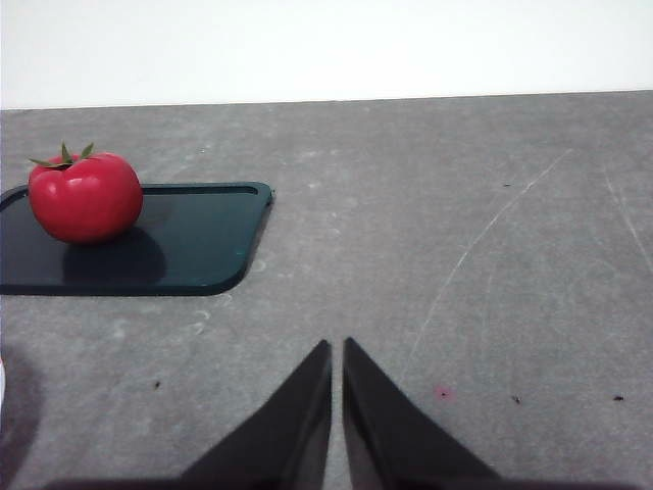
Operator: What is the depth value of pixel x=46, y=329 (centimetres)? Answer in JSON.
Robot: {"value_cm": 30}
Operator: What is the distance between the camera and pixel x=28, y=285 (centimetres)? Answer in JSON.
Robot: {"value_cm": 33}
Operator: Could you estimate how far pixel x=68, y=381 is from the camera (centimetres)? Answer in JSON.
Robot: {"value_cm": 26}
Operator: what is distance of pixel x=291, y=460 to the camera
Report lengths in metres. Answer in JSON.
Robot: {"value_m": 0.07}
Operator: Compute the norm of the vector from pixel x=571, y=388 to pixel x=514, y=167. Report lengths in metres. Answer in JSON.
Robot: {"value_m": 0.28}
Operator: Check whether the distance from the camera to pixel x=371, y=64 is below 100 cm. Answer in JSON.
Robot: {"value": true}
